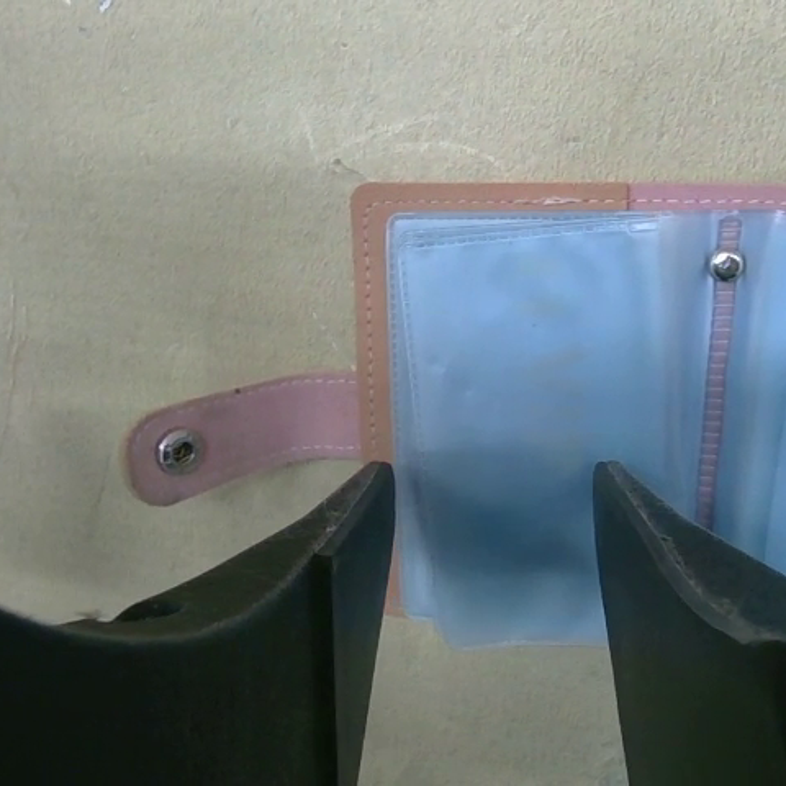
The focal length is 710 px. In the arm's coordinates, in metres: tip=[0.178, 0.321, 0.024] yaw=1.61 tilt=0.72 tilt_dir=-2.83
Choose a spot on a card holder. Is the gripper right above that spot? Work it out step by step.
Card holder: at (775, 393)
Spot straight below the gripper: (499, 470)
Offset right in the image: about 0.056 m
Offset up in the image: about 0.019 m
Image right, in the arm's axes = (cos(yaw), sin(yaw)) = (cos(1.61), sin(1.61)) = (-0.039, 0.999)
Image up, in the arm's axes = (-sin(yaw), cos(yaw)) = (-0.999, -0.039)
Move = offset right * image right + offset up * image up = 0.056 * (-0.039, 0.999) + 0.019 * (-0.999, -0.039) = (-0.021, 0.055) m
New position = tip + move = (0.178, 0.321) + (-0.021, 0.055) = (0.157, 0.376) m
Distance to move = sqrt((-0.021)^2 + 0.055^2) = 0.059 m
Lined up (within 0.02 m)? 0.059 >= 0.02, so no
